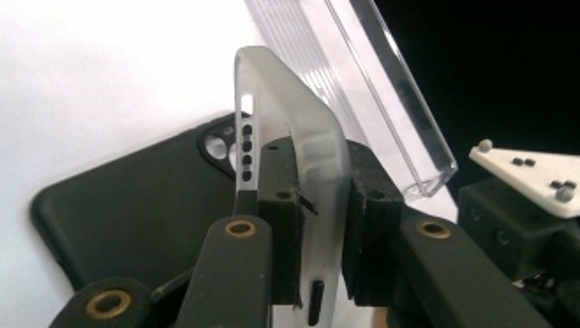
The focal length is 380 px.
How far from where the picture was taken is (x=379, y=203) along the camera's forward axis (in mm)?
79

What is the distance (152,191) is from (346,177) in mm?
148

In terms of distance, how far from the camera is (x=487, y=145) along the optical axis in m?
0.184

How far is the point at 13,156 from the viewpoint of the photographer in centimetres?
17.5

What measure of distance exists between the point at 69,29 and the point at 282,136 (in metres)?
0.182

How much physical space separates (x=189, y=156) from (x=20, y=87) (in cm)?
9.5

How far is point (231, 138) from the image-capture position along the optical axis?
26.4 cm

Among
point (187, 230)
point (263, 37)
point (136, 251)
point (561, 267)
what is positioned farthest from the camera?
point (263, 37)

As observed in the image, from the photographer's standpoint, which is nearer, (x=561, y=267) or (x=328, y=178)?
(x=328, y=178)

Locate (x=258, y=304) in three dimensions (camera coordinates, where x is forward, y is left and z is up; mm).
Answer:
(54, 5, -20)

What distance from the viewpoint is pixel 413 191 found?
346 mm

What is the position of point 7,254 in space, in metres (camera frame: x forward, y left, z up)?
(0.159, 0.123, -0.039)

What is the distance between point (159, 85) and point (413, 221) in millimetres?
218

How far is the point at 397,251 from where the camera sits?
7.6 centimetres

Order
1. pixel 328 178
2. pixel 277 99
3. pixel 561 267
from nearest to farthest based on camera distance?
pixel 328 178 → pixel 277 99 → pixel 561 267

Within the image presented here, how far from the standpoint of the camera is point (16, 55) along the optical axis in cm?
19.4

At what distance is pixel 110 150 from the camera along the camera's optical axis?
21.1 cm

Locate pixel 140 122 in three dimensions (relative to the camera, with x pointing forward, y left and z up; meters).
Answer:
(0.231, 0.092, 0.025)

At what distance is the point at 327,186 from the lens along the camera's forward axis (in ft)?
0.302

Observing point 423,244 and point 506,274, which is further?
point 506,274

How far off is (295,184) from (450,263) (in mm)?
36

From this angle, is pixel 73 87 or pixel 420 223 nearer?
pixel 420 223

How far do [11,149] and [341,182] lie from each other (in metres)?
0.168
